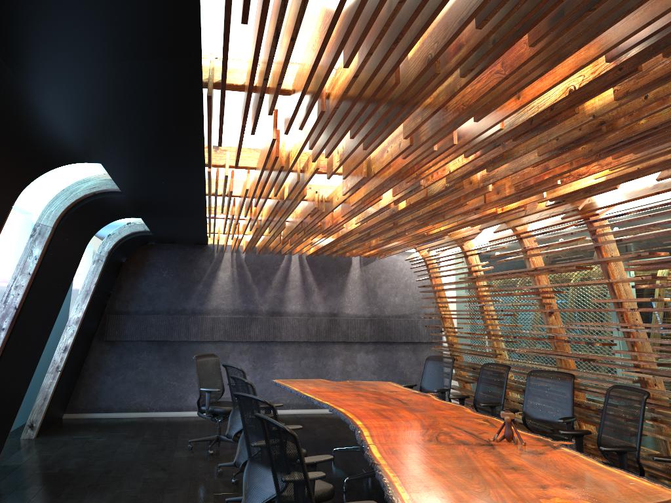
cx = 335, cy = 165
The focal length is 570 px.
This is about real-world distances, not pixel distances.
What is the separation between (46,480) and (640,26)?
7.15 m

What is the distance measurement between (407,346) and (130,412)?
5.26 metres

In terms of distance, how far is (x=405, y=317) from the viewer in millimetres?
11562

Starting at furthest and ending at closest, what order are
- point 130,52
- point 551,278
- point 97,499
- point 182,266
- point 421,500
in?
point 182,266
point 551,278
point 97,499
point 421,500
point 130,52

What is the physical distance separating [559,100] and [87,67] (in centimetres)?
248

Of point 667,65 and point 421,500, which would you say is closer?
point 667,65

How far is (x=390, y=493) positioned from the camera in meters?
3.31

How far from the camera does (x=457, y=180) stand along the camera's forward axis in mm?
4889

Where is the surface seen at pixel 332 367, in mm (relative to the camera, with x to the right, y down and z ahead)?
(-57, 3887, 11030)

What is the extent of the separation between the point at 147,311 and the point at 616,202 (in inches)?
332

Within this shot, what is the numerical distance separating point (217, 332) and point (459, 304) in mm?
4797

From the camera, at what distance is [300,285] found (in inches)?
444

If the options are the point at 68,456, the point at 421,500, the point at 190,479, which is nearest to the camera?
the point at 421,500

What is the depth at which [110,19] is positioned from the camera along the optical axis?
99.1 inches

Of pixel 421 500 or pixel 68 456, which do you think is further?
pixel 68 456

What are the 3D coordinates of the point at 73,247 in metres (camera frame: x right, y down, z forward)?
(-3.16, 0.99, 6.92)

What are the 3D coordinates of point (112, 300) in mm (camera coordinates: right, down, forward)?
(-4082, 2470, 10515)

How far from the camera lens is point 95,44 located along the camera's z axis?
2.75 metres

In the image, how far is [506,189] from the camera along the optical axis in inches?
214

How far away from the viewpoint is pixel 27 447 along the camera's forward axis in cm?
776

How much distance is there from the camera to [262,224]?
7.49 metres

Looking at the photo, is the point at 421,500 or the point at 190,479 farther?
the point at 190,479

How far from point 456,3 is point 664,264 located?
11.9ft
